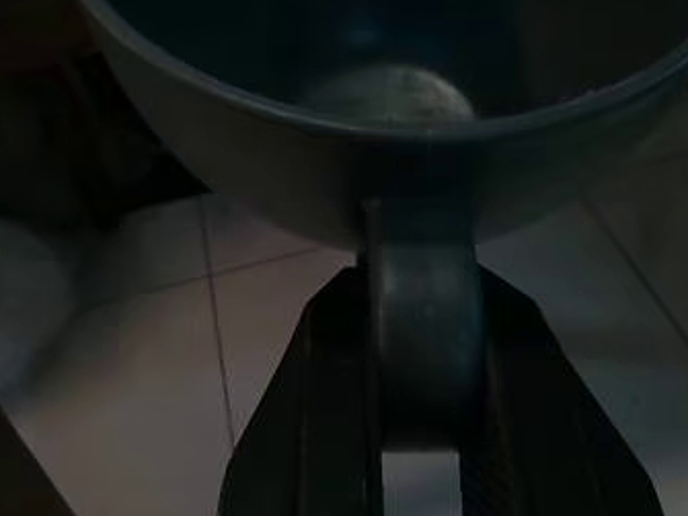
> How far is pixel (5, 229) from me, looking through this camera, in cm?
103.3 centimetres
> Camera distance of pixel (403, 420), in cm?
8.2 centimetres
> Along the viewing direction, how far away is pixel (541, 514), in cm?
7.0 centimetres
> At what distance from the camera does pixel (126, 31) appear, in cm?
7.9 centimetres
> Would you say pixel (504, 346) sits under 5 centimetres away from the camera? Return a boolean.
False
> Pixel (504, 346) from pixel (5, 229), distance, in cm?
104.6 centimetres
